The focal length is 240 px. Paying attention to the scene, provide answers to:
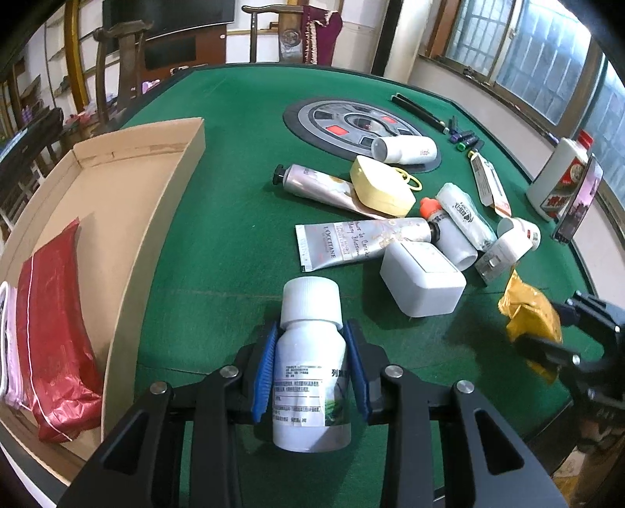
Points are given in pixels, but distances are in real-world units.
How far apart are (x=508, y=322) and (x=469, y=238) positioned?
0.089 meters

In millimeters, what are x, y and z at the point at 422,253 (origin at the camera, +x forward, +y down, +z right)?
(132, -6, 66)

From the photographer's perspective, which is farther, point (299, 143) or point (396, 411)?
point (299, 143)

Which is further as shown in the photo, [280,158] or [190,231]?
[280,158]

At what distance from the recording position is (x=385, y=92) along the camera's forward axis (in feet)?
1.456

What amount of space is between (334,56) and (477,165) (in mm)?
2193

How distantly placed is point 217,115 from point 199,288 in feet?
0.878

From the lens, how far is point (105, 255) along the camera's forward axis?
13.4 centimetres

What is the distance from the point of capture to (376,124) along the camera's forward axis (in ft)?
0.985

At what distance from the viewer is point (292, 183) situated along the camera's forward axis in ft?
0.576

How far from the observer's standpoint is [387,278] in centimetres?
14.5

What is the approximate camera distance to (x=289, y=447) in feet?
0.244

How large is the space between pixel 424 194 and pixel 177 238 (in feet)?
0.754

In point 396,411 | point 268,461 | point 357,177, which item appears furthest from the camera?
point 357,177

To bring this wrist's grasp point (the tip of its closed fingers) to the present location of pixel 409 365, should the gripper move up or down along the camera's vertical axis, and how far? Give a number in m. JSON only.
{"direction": "down", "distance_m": 0.027}

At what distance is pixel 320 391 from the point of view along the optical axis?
0.277 feet

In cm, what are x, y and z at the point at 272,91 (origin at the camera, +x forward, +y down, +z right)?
(34.6, -30.7, -7.0)

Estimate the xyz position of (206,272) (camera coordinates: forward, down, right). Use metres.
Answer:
(0.144, 0.006, -0.067)

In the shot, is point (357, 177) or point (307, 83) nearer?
point (357, 177)

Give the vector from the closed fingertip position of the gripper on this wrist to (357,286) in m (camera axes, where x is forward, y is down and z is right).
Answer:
(0.022, -0.020, 0.030)

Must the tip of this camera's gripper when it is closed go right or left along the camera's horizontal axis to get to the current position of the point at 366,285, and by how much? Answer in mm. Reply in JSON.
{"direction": "right", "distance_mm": 36}

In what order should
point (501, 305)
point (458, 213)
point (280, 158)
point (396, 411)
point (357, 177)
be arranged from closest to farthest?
point (396, 411)
point (501, 305)
point (458, 213)
point (357, 177)
point (280, 158)

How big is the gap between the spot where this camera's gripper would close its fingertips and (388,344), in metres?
0.048

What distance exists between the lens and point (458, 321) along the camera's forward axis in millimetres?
147

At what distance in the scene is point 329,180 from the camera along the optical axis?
0.180 metres

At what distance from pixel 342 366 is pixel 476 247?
130 millimetres

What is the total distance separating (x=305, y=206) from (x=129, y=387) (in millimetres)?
174
